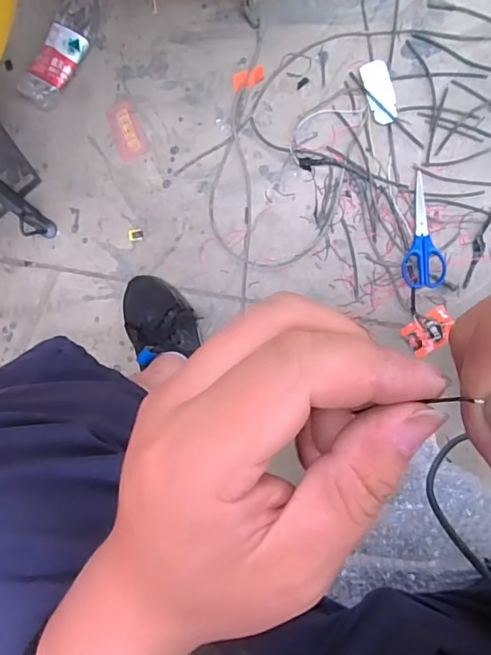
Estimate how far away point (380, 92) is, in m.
0.700
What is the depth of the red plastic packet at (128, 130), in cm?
77.1
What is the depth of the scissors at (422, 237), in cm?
69.4
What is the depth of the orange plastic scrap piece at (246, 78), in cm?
73.7
